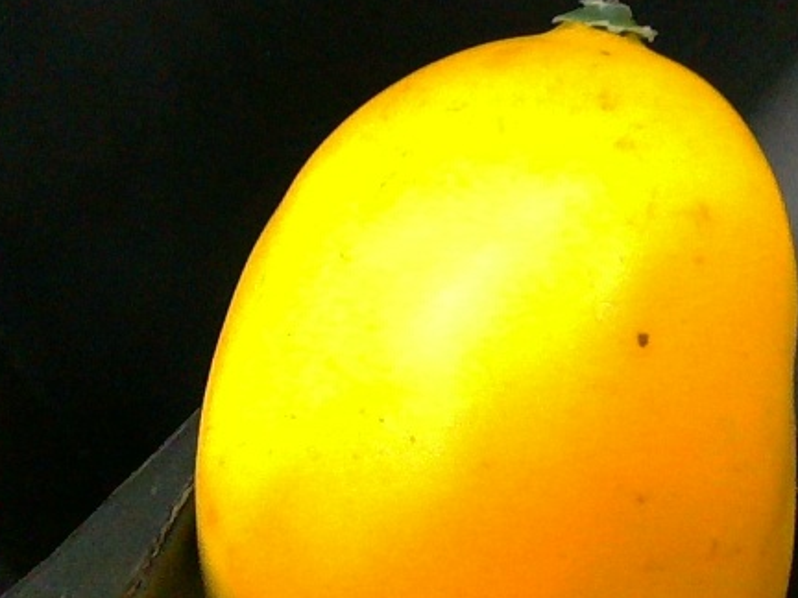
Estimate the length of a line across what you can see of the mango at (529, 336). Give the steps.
Physical size ≈ 5.6 cm
Edges: (220, 336), (795, 336)
Size in pixels = 795 − 220 = 575 px
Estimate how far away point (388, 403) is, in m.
0.060
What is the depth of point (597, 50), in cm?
7.2
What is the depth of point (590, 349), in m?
0.059
